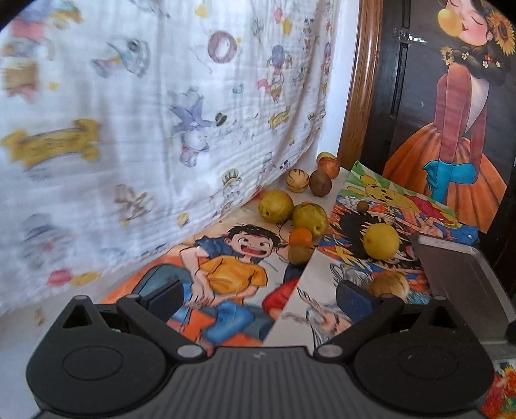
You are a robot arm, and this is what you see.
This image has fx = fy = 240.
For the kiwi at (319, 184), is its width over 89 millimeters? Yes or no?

no

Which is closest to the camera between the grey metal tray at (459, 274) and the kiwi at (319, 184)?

the grey metal tray

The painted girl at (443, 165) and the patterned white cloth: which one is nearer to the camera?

the patterned white cloth

